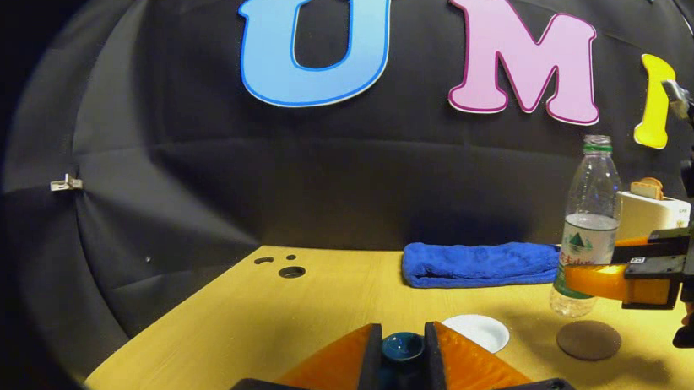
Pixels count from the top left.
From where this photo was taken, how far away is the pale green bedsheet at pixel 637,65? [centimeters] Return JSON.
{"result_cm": null}
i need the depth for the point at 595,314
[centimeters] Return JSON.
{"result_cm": 23.6}
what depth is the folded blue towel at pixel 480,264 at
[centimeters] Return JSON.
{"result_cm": 47.7}
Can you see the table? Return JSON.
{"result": true}
